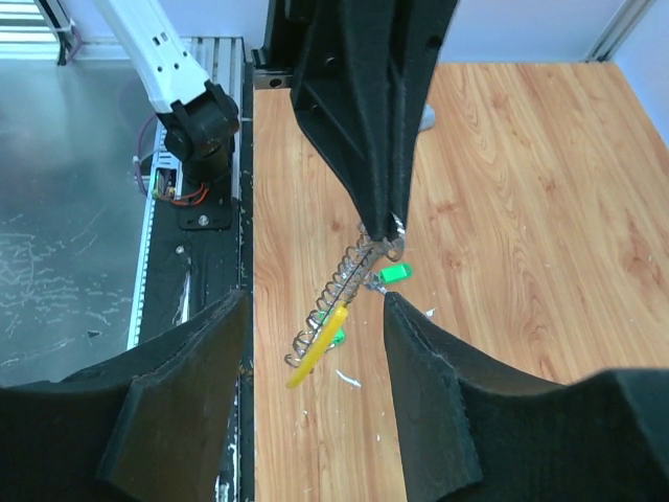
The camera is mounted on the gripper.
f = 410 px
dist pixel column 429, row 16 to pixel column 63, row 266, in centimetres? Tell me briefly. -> 54.2 cm
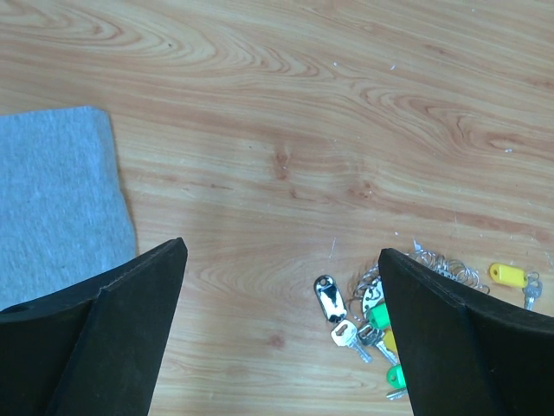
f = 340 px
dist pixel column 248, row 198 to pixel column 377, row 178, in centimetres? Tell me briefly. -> 13.5 cm
